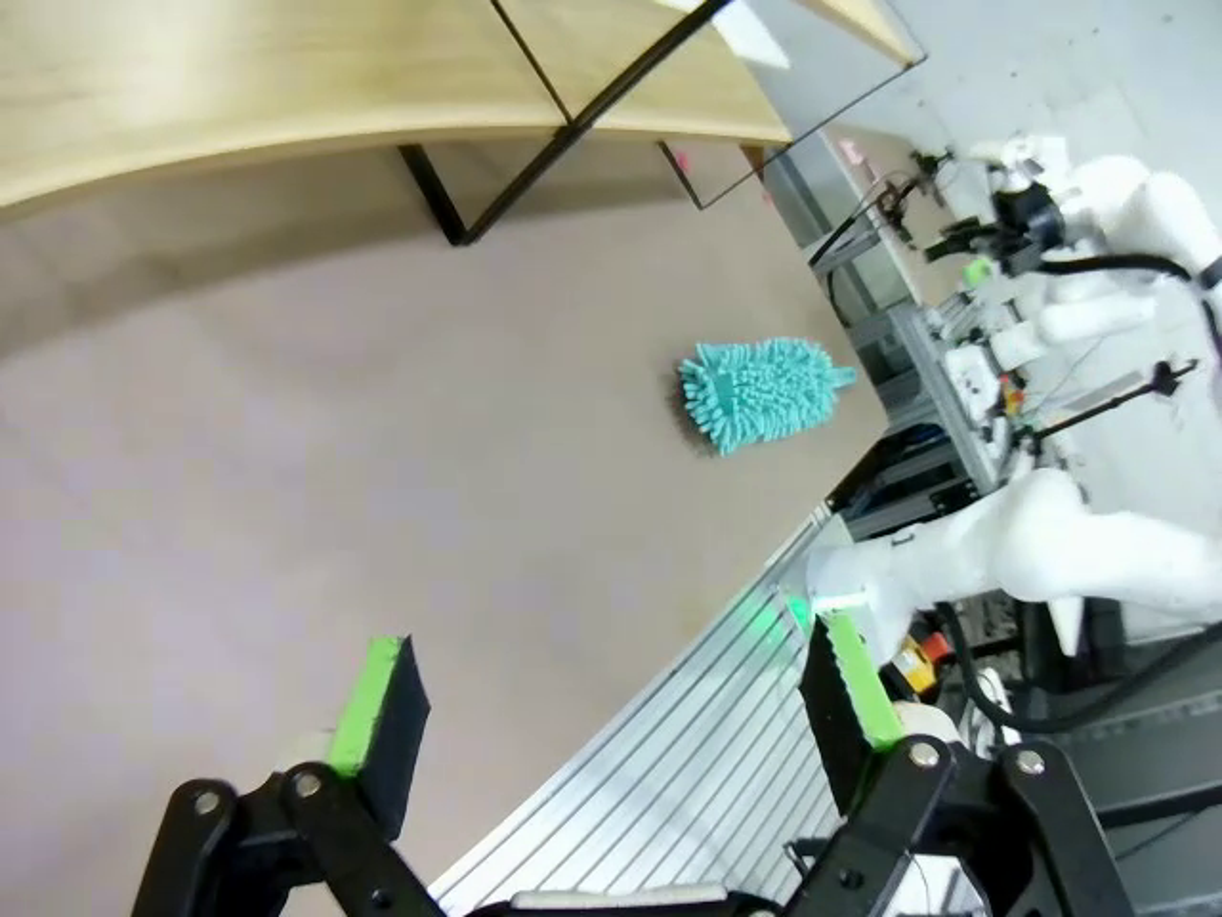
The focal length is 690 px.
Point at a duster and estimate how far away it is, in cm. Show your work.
Location: (760, 390)
Edges: (763, 341), (771, 440)
Size in pixels = sqrt((771 - 763)**2 + (440 - 341)**2) = 99 px
True size ~ 11.2 cm
Depth = focal length * true size / size in pixels = 690 * 11.2 / 99 = 78.1 cm
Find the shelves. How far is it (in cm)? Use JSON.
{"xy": [289, 77], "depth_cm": 30.5}
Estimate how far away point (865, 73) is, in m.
2.445
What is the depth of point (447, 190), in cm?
57.6
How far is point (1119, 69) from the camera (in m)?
1.950
